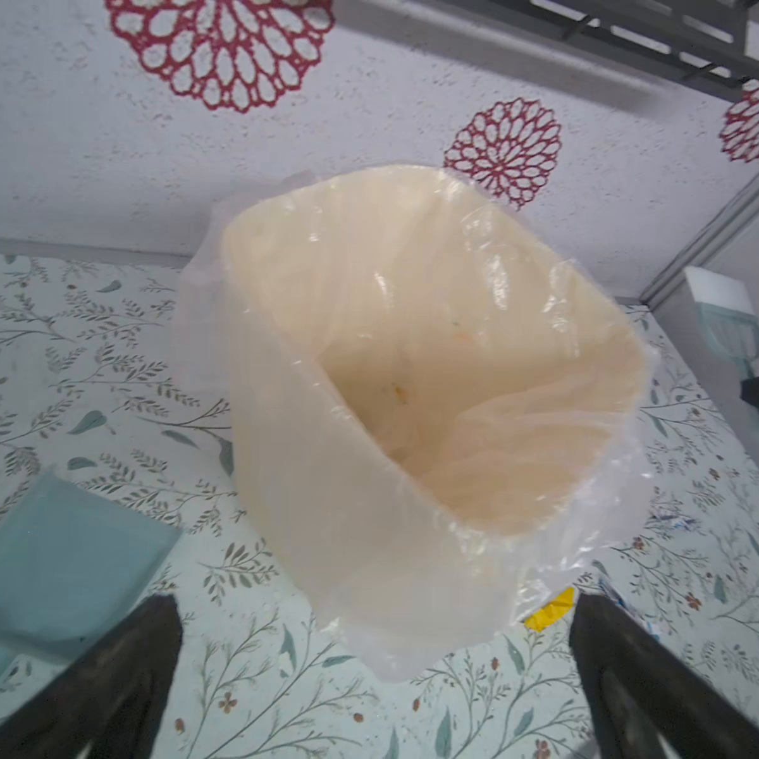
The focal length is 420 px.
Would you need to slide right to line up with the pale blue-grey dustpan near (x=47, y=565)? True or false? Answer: false
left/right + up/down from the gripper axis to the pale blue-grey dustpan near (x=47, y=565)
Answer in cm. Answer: left: 25.0 centimetres; down: 18.2 centimetres
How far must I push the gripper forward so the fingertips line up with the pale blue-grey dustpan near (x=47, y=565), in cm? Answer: roughly 17.5 centimetres
